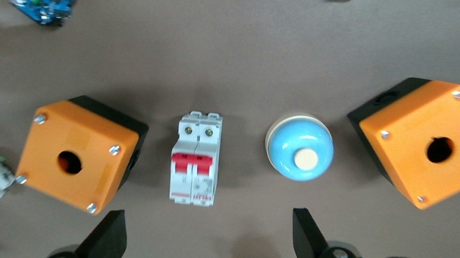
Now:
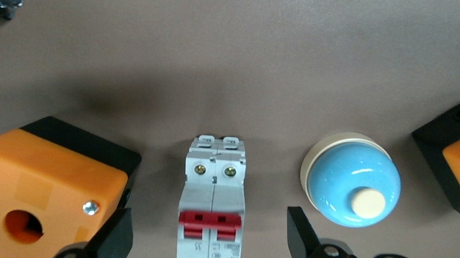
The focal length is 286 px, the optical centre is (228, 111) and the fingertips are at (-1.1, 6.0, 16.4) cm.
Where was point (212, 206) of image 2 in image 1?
[194, 151]
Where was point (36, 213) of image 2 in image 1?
[78, 153]
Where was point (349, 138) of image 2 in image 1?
[298, 116]
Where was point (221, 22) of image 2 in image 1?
[208, 30]
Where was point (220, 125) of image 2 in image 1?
[206, 105]
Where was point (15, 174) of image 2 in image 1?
[67, 126]
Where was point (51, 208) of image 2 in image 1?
[88, 150]
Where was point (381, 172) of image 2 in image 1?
[317, 138]
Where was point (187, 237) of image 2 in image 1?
[177, 172]
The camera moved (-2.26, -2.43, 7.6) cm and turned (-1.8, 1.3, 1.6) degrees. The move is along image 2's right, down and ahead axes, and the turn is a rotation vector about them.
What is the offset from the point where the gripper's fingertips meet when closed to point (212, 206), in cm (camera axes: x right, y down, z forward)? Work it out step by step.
In image 1: (194, 151)
Lens distortion: small
With the camera's turn undone = (194, 151) rotated by (1.8, -1.3, -1.6) degrees = (189, 143)
Parallax in y = 143 − 206 = -63 px
Pixels from centre = 143 − 111 = 32 px
Depth = (focal length × move down − pixels from centre × move ahead) ÷ parallax = (286 × (-2.43) − 32 × 7.6) ÷ (-63) = (-694.98 − 243.2) ÷ (-63) = -938.18 ÷ (-63) = 14.9 cm
Right of the camera = (x − centre x) × depth ÷ focal length = (212 − 228) × 14.9 ÷ 286 = -0.8 cm
Down from the camera = (y − centre y) × depth ÷ focal length = (206 − 111) × 14.9 ÷ 286 = 4.9 cm
From the fingertips = (right, down, depth) − fingertips = (-0.8, 4.9, 14.9) − (-1.1, 6.0, 16.4) = (0.3, -1.1, -1.5) cm
Would closing now pinch that exact spot? maybe
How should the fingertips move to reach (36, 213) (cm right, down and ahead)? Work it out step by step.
In image 1: (78, 153)
Lens distortion: small
With the camera's turn undone = (78, 153) rotated by (1.8, -1.3, -1.6) degrees = (71, 149)
Parallax in y = 149 − 213 = -64 px
Pixels from centre = 149 − 111 = 38 px
Depth = (focal length × move down − pixels from centre × move ahead) ÷ parallax = (286 × (-2.43) − 38 × 7.6) ÷ (-64) = (-694.98 − 288.8) ÷ (-64) = -983.78 ÷ (-64) = 15.4 cm
Right of the camera ≈ -10.5 cm
Down from the camera ≈ 5.6 cm
From the fingertips = (right, down, depth) − fingertips = (-10.5, 5.6, 15.4) − (-1.1, 6.0, 16.4) = (-9.4, -0.4, -1.0) cm
Would closing now pinch that exact spot? no
